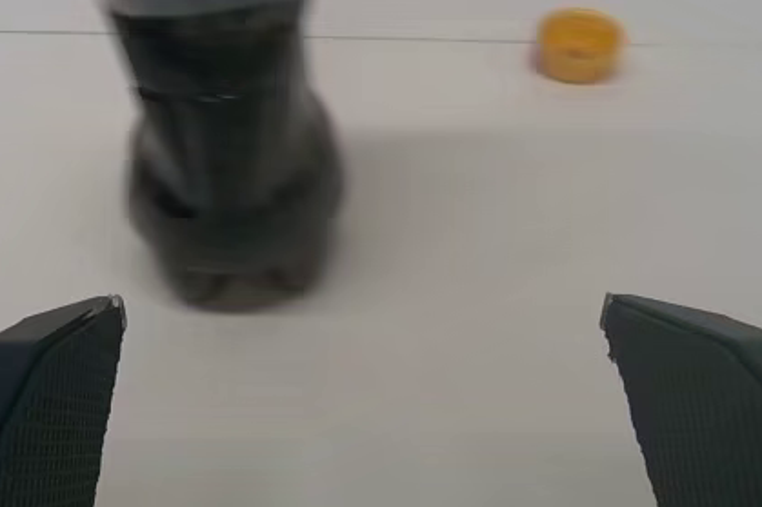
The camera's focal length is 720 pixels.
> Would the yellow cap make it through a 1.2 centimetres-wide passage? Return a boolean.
False
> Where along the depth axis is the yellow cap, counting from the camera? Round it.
Approx. 27 centimetres
